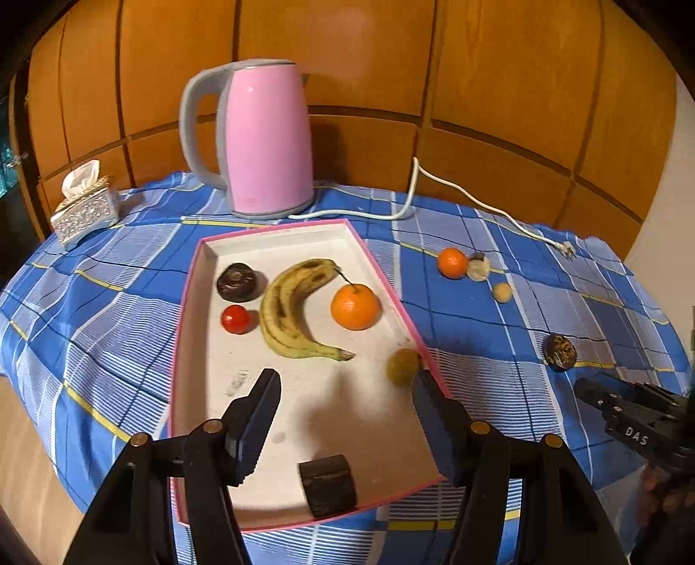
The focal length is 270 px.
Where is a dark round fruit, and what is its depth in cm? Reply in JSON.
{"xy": [235, 283], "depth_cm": 23.9}
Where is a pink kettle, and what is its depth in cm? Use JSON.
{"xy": [261, 128], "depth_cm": 27.9}
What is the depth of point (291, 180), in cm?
34.9
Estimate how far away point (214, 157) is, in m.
0.490
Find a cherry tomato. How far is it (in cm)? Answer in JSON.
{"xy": [235, 316], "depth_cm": 21.3}
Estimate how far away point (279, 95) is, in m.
0.260
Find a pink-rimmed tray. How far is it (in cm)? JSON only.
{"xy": [336, 407], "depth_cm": 18.5}
